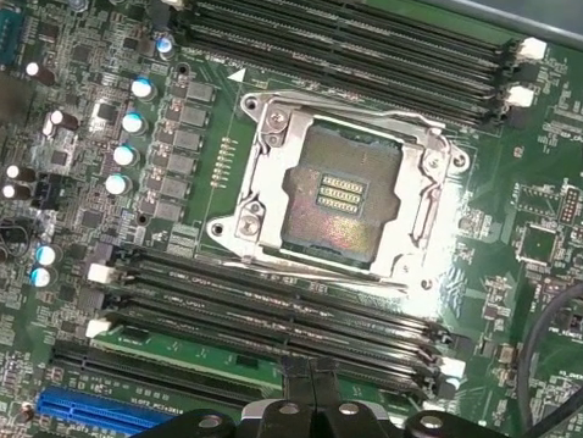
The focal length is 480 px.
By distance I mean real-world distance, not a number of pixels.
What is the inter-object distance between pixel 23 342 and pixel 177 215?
88 millimetres

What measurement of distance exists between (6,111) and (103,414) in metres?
0.13

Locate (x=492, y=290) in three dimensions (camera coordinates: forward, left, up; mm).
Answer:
(214, -90, -32)

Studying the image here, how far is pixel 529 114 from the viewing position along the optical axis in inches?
8.44

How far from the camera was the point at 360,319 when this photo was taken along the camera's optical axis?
209 mm

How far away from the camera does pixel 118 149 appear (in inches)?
7.83

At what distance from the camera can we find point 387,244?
8.16 inches

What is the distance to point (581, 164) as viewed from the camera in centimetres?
21.6

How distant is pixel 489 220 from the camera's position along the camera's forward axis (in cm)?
21.4

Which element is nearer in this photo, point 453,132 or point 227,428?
point 227,428

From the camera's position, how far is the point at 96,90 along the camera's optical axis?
205 mm

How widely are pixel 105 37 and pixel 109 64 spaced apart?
12mm

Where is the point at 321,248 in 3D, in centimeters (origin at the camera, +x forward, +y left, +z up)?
(20.8, -1.3, -1.3)

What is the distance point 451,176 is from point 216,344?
0.415ft

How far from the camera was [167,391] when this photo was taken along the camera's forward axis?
0.679ft

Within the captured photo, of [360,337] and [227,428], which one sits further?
[360,337]

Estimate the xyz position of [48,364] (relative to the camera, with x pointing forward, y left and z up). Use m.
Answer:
(0.205, 0.105, -0.063)

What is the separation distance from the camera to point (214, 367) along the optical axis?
18.0 centimetres

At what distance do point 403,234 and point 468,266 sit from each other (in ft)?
0.11

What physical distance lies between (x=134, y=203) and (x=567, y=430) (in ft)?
0.72
